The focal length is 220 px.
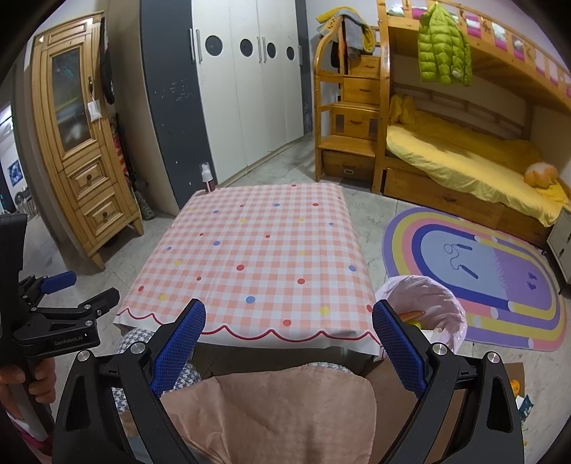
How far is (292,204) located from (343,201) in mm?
148

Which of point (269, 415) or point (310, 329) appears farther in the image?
point (310, 329)

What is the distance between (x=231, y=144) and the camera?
153.2 cm

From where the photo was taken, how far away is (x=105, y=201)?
3.022 feet

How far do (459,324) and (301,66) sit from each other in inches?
107.75

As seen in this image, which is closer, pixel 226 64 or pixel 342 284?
pixel 342 284

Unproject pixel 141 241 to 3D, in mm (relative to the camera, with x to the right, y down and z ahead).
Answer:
(-952, -7, 1200)

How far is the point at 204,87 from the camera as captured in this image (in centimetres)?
109.3

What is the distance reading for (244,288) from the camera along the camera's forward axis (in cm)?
35.8

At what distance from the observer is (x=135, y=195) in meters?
1.280

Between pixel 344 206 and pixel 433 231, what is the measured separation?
0.867 m

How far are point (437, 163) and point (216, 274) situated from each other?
1350 mm

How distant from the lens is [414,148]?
113.3 cm

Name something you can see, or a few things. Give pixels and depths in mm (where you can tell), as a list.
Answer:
- pink bag (424, 306): 538 mm
- small spray bottle (208, 178): 625 mm
- rainbow rug (481, 271)
- pink checked cloth (257, 257): 416 mm

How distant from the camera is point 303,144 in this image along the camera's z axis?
2.422m

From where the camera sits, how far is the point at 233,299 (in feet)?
1.121

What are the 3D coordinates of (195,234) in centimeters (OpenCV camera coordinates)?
(-21.8, -1.9, 48.8)

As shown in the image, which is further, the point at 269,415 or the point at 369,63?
the point at 369,63
